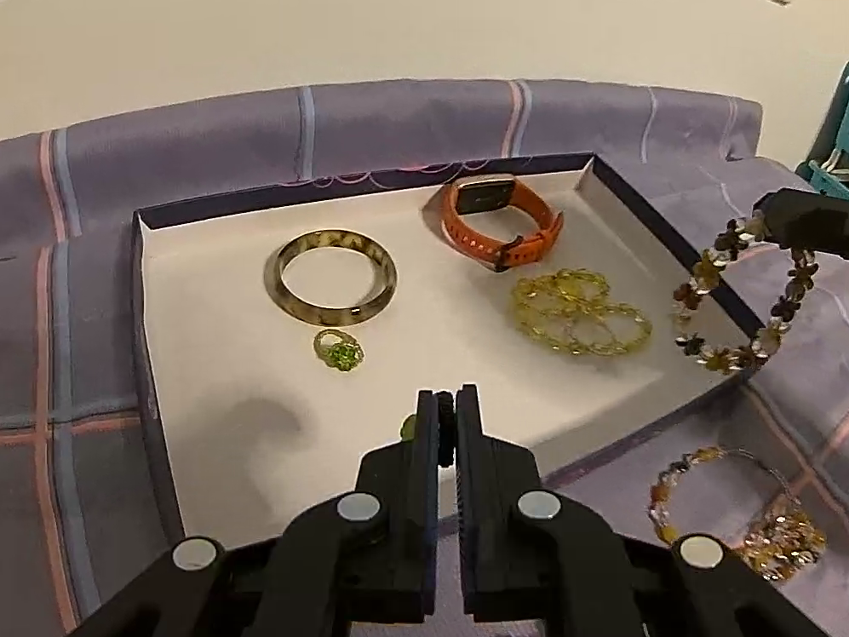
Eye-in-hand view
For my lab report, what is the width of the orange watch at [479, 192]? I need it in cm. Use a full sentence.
In reality, the orange watch at [479, 192] is 7.0 cm wide.
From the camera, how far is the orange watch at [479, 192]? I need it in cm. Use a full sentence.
In camera coordinates, the orange watch at [479, 192] has a depth of 31.2 cm.
